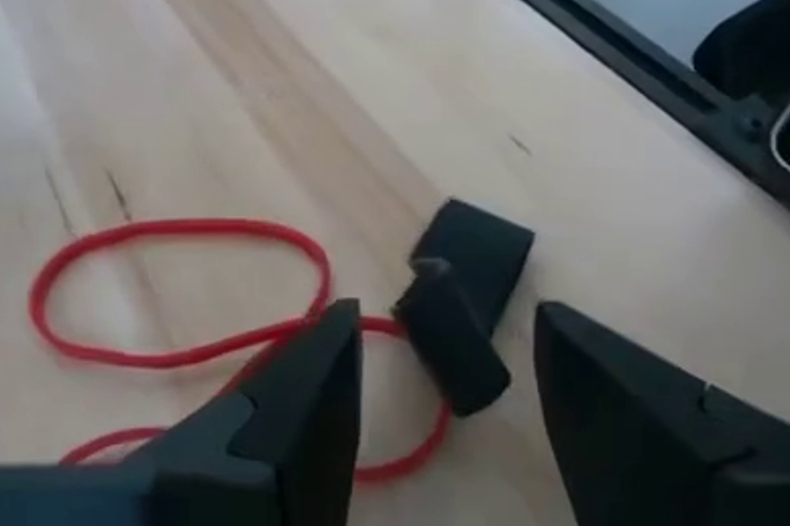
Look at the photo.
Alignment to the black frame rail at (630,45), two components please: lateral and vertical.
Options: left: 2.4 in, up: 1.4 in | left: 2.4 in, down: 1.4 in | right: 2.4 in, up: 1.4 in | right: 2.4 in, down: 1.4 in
right: 2.4 in, up: 1.4 in
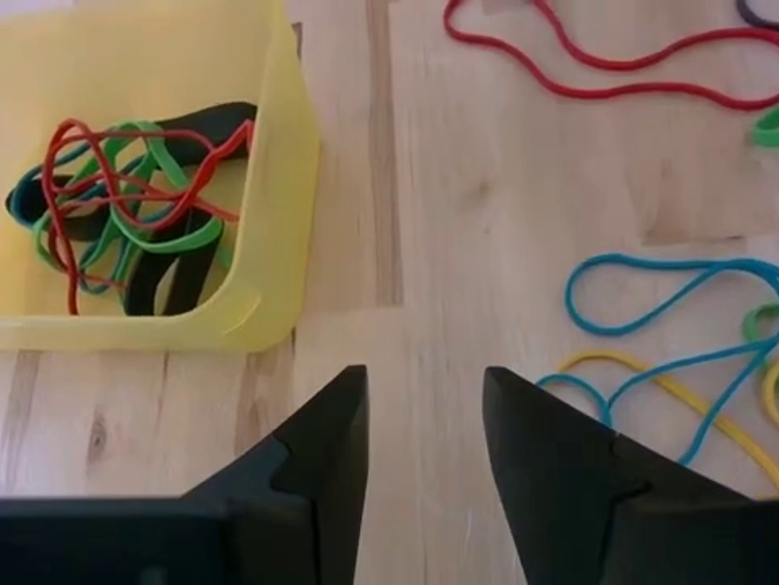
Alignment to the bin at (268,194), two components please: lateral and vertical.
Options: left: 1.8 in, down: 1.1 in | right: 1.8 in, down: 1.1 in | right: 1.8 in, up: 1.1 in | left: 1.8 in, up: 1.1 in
left: 1.8 in, up: 1.1 in
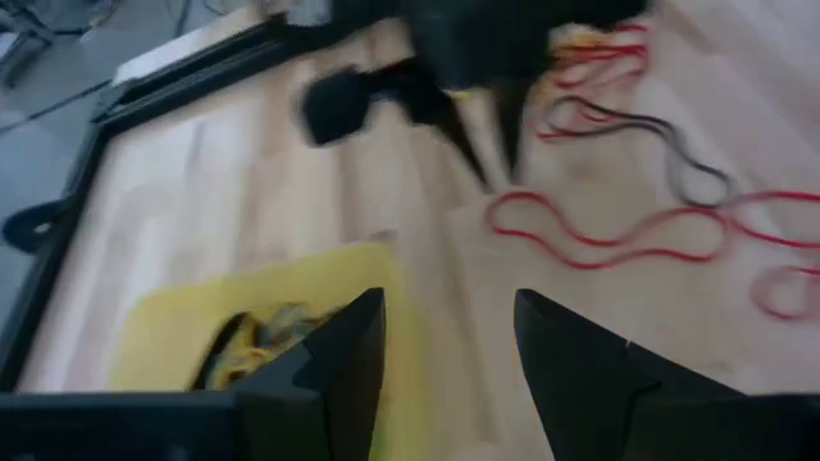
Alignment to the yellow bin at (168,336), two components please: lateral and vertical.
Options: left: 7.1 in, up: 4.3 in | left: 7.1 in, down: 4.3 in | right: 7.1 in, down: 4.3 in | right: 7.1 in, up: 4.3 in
left: 7.1 in, down: 4.3 in
